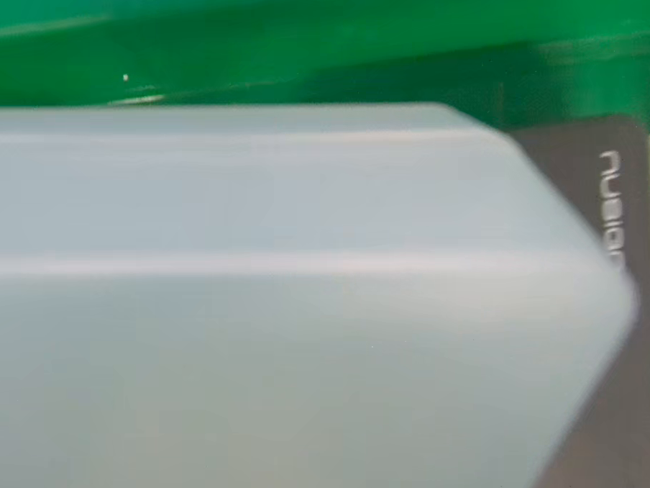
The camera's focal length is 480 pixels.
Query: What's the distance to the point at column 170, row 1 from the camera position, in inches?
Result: I'd say 3.1 in.
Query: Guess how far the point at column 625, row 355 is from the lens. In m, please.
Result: I'd say 0.135 m.
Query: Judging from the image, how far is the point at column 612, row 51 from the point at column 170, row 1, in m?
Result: I'd say 0.124 m.
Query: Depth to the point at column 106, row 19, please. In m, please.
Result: 0.077 m, roughly.
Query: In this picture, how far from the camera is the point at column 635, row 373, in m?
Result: The point at column 635, row 373 sits about 0.136 m away.
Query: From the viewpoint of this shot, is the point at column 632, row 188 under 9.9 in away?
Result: Yes
